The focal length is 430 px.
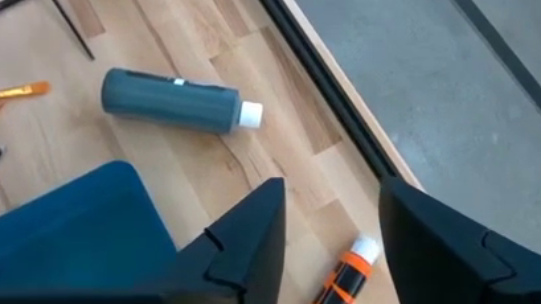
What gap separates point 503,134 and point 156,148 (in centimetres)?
143.9

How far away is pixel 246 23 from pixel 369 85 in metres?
1.061

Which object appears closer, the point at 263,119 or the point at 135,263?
the point at 135,263

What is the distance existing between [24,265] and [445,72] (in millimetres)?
1518

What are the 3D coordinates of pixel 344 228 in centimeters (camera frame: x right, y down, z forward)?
(8.2, 8.3, 47.3)

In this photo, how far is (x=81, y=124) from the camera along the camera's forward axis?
0.477m

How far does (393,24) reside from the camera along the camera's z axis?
5.315 ft

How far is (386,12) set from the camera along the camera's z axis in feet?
5.363

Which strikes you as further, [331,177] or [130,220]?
[331,177]

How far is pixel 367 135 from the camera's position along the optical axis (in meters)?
0.501

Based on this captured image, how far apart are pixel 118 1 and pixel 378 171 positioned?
14.69 inches

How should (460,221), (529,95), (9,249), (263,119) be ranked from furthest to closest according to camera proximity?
(529,95)
(263,119)
(9,249)
(460,221)

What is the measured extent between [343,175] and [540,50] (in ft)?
5.334

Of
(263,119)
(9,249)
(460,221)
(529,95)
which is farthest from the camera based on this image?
(529,95)

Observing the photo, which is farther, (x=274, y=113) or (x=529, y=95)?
(x=529, y=95)

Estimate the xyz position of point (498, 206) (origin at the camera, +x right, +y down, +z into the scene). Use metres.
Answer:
(0.783, 0.189, 1.438)

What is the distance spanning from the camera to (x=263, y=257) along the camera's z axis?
0.239ft

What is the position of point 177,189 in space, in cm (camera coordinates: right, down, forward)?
(-9.7, 3.9, 46.7)

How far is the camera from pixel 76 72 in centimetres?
49.3

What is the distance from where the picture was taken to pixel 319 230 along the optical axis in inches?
18.48

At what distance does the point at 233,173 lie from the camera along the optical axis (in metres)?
0.478

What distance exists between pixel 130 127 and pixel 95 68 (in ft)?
0.274

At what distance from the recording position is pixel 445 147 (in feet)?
4.869
